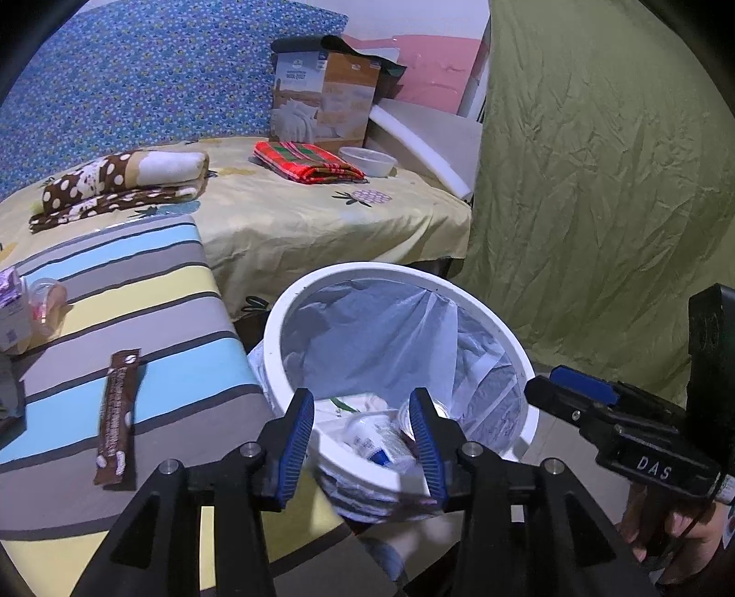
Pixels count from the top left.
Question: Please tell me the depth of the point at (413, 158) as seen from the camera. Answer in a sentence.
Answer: The point at (413, 158) sits 108.1 cm from the camera.

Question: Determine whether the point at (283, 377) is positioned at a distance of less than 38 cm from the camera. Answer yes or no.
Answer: Yes

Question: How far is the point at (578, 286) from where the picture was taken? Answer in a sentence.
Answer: The distance between the lens and the point at (578, 286) is 79.5 cm.

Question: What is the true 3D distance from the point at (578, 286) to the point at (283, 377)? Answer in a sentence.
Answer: The point at (578, 286) and the point at (283, 377) sit about 101.7 cm from each other.

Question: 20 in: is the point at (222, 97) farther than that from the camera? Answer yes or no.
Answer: Yes

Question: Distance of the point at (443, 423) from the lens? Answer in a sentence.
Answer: The point at (443, 423) is at a depth of 9.0 cm.

